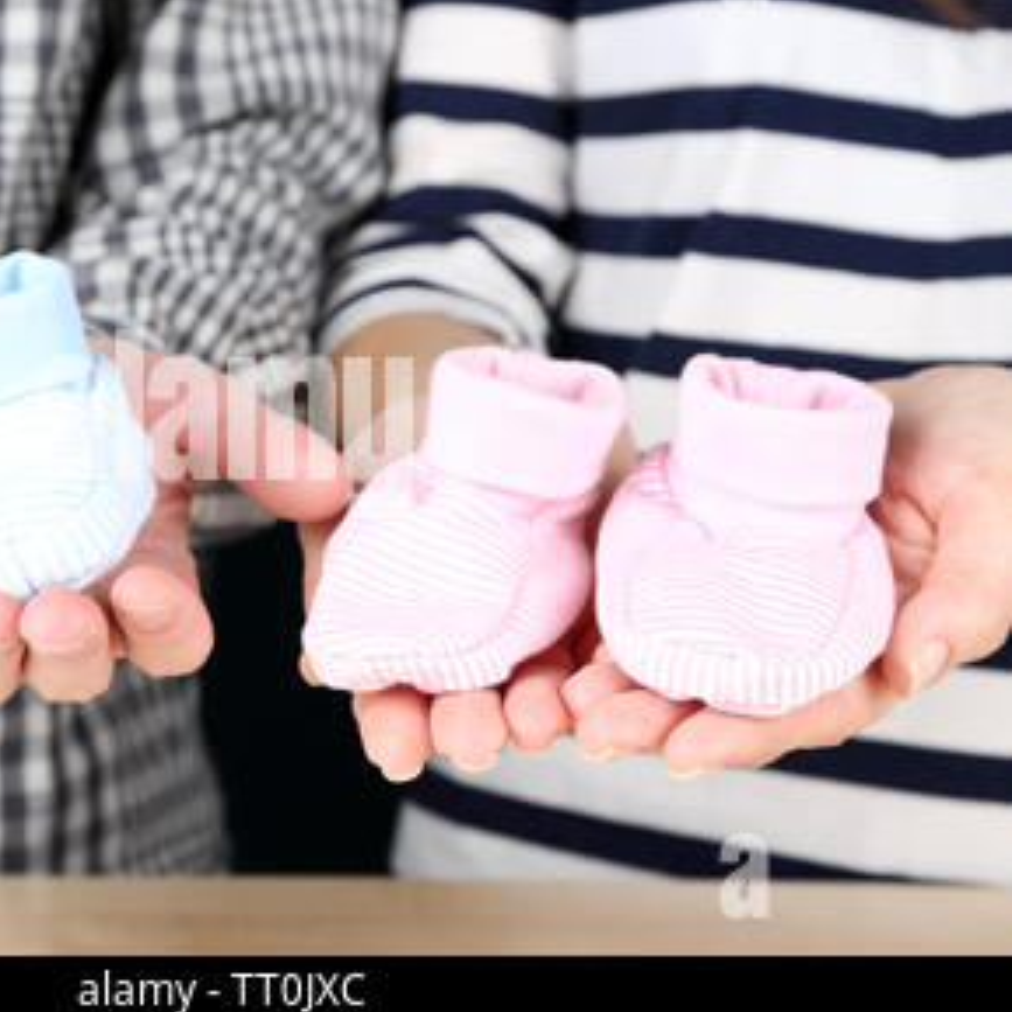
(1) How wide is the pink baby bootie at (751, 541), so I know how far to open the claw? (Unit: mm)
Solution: 85 millimetres
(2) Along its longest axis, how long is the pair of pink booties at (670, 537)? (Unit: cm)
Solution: 16.2 centimetres
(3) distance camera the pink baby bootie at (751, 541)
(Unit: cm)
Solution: 76.1 centimetres
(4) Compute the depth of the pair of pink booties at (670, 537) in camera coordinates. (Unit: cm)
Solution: 76.6 centimetres
